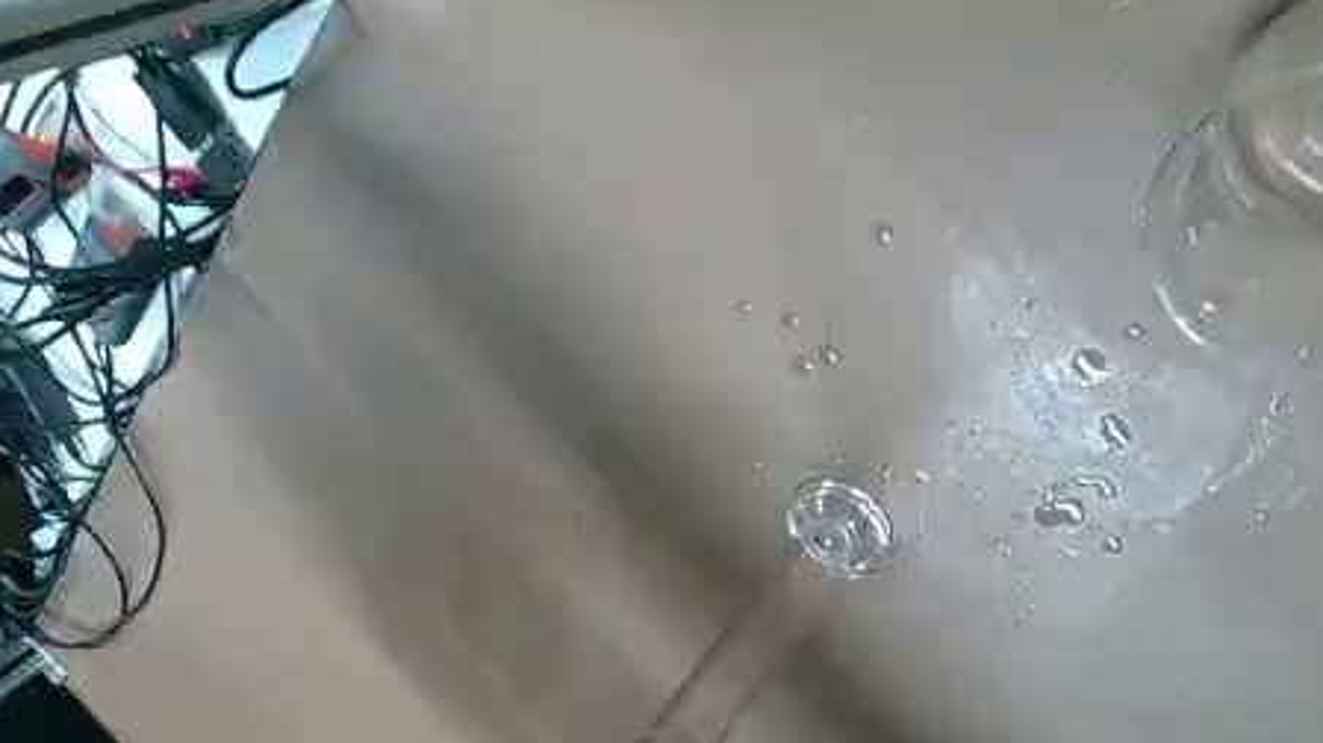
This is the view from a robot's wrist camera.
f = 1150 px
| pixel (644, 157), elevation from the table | 0in. |
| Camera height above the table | 18in. |
